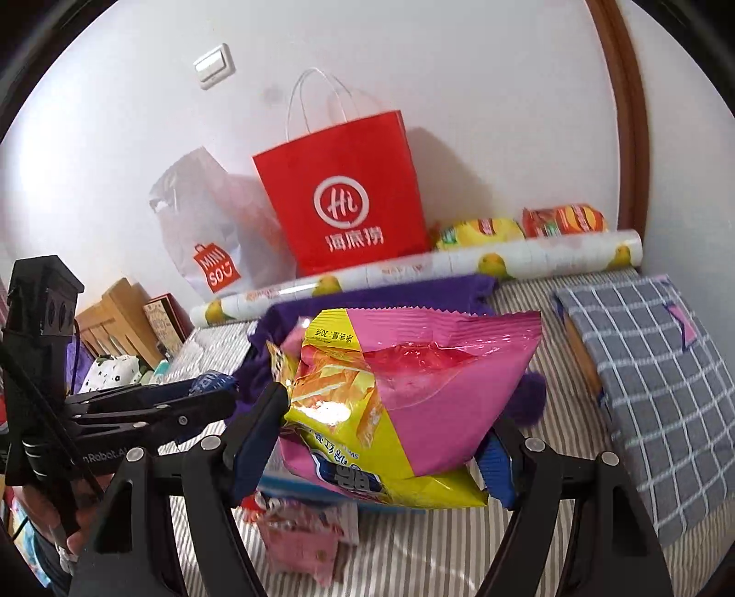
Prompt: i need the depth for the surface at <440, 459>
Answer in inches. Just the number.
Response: 3.2

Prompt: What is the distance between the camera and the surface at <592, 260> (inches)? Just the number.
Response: 13.4

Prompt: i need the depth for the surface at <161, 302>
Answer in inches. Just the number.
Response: 28.4

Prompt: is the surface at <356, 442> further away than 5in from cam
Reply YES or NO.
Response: NO.

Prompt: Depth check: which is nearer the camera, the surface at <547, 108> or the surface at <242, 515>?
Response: surface at <242, 515>

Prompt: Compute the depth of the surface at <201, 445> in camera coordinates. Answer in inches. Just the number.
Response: 2.8

